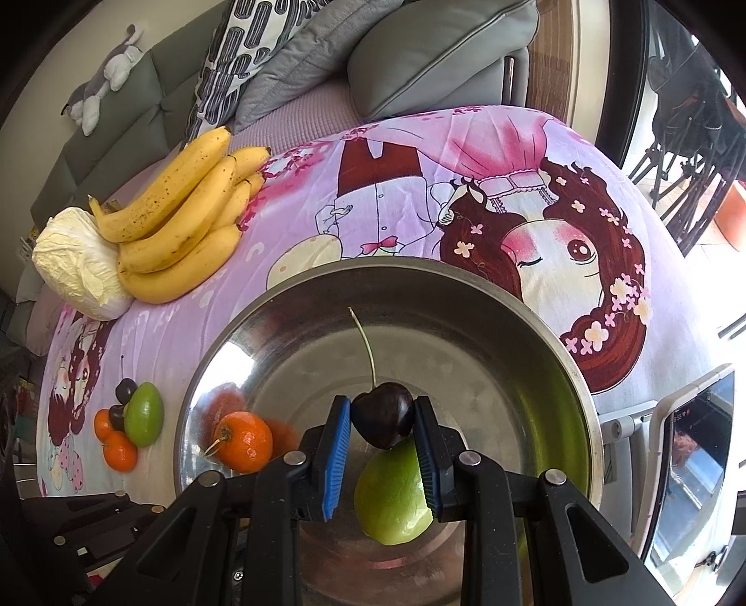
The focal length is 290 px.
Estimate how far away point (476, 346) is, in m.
0.15
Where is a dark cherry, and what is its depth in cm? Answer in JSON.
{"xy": [382, 413], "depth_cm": 11.1}
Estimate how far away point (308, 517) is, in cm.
6.8
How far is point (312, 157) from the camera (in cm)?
29.2
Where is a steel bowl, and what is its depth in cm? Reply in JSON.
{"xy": [446, 333], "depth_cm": 16.0}
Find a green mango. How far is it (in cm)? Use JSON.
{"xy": [143, 411], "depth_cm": 16.9}
